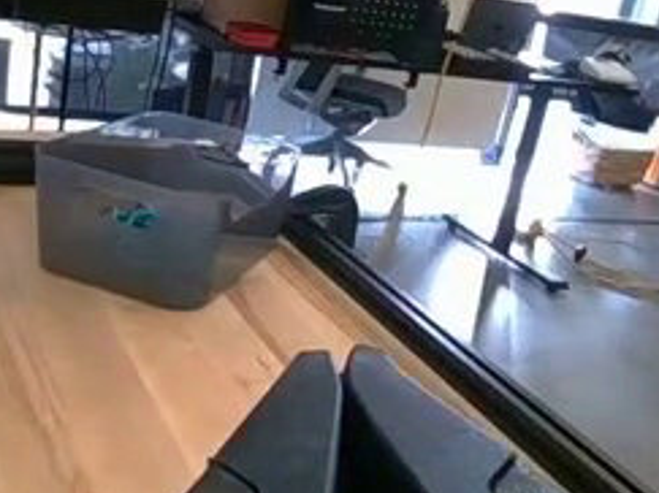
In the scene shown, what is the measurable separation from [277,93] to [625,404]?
1861 millimetres

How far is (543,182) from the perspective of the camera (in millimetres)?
4830

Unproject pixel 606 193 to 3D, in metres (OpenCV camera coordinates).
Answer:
(1.520, -0.293, 5.009)

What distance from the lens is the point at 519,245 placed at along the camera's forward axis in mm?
3831

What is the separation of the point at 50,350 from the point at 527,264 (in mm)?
3223

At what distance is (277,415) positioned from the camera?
3.30 inches

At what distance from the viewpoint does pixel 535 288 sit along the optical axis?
3.399 metres

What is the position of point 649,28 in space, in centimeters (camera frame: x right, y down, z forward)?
(176.2, -121.0, 501.0)

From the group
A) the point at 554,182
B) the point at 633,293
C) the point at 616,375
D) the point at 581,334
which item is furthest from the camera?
the point at 554,182

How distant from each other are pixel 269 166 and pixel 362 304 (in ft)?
0.604

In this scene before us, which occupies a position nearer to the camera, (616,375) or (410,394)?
(410,394)

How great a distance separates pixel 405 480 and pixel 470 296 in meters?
3.187

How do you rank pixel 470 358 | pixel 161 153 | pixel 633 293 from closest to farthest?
pixel 470 358 < pixel 161 153 < pixel 633 293

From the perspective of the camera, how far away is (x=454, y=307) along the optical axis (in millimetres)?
3081

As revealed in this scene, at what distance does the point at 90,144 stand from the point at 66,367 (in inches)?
8.09

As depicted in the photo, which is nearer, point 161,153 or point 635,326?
point 161,153

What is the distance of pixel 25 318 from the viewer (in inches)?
20.10

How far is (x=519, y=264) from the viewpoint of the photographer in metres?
3.555

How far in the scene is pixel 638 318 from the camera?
130.25 inches

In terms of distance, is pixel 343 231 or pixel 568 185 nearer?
pixel 343 231

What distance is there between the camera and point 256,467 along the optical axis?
72 millimetres

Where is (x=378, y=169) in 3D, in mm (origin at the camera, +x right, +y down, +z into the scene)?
(218, -358, 4124)

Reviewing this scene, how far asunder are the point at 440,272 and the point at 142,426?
9.942 feet
